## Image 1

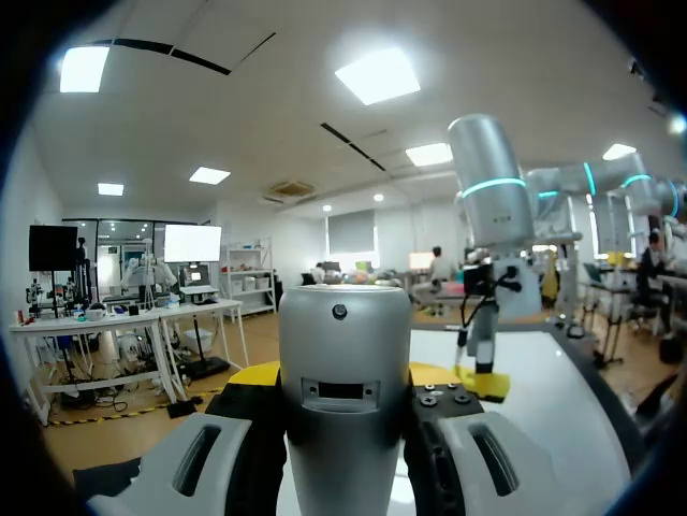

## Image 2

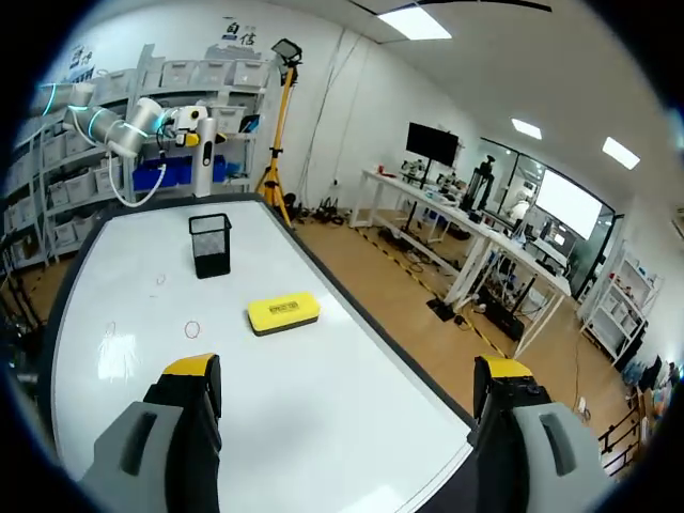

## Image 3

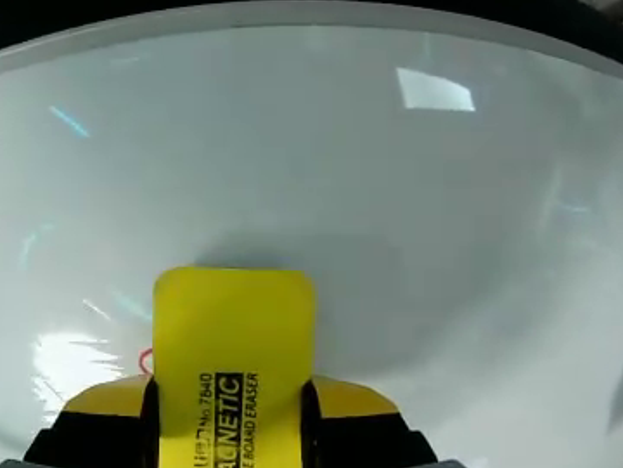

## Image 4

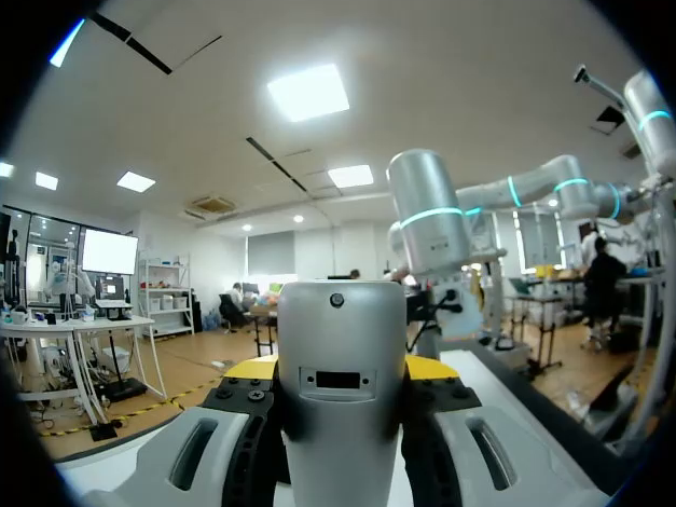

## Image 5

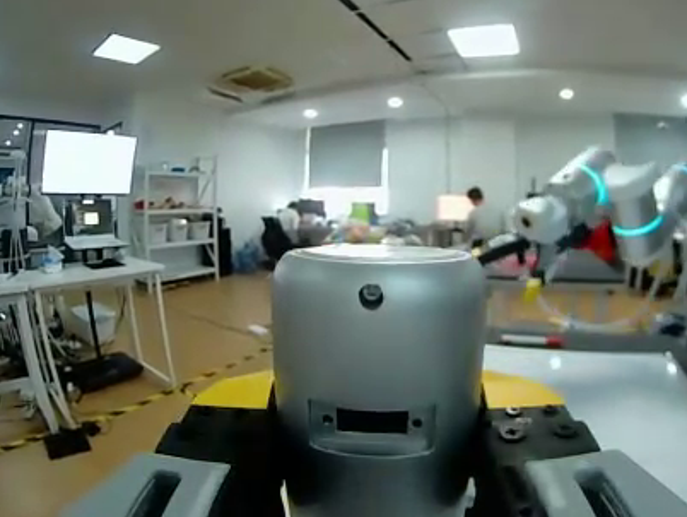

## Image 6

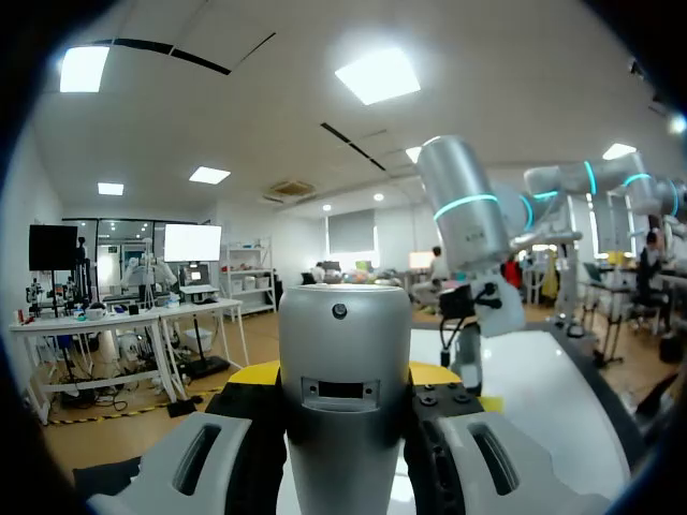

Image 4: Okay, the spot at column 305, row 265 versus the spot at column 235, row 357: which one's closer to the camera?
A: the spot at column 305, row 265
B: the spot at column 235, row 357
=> B
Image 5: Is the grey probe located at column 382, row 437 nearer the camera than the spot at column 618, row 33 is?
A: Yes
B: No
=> A
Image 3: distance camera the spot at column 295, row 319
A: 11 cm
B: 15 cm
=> A
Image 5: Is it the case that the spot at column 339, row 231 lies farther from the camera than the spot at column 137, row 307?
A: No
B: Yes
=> A
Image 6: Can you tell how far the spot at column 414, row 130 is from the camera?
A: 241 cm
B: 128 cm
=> A
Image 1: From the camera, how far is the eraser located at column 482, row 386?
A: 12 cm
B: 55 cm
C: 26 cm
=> C
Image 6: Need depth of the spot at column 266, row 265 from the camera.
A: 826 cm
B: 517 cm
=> B
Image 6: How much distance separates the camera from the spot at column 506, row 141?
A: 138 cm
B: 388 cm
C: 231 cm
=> C
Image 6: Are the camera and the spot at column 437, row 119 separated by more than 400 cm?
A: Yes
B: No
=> B
